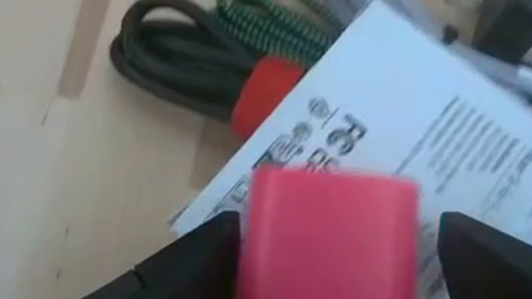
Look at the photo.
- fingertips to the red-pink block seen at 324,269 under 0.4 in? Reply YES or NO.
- NO
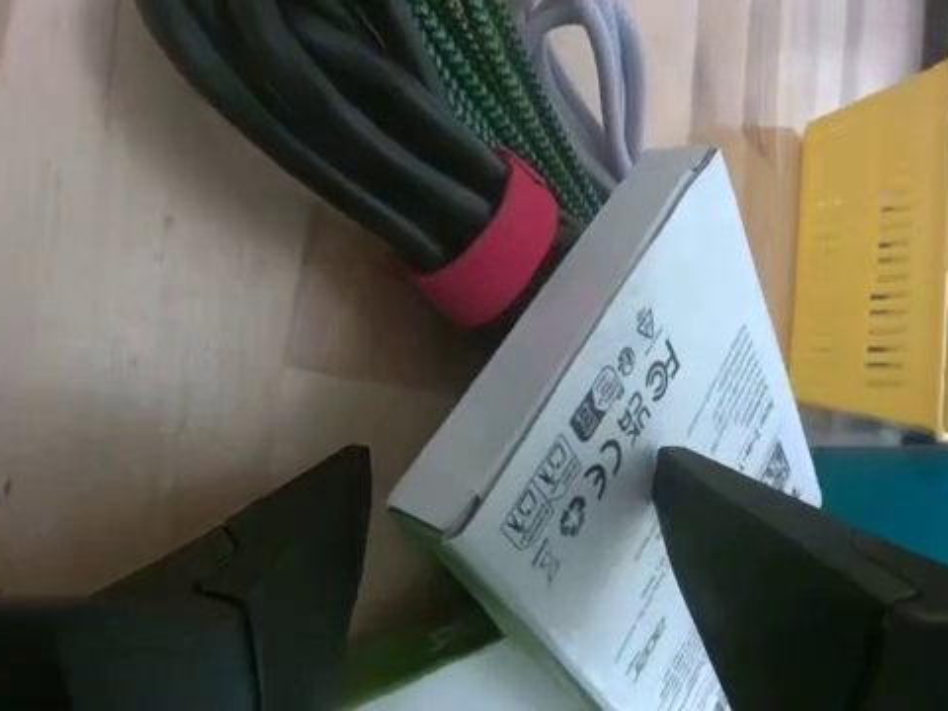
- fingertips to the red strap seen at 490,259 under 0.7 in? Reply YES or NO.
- NO
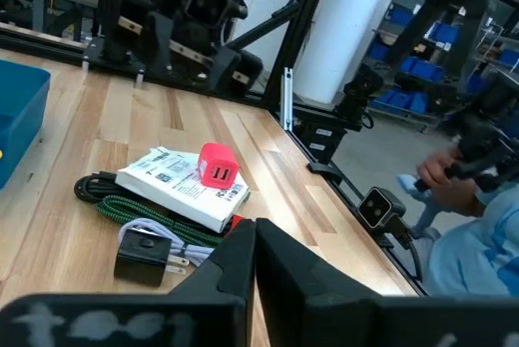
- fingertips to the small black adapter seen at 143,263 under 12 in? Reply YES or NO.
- YES
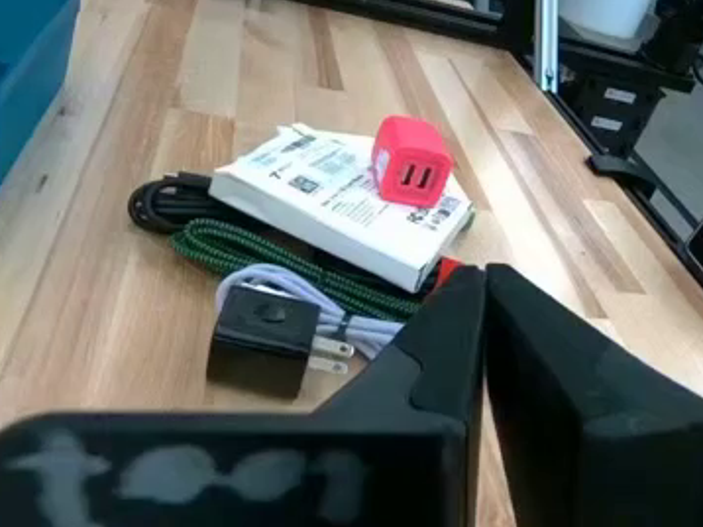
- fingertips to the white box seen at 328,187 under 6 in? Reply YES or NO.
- NO
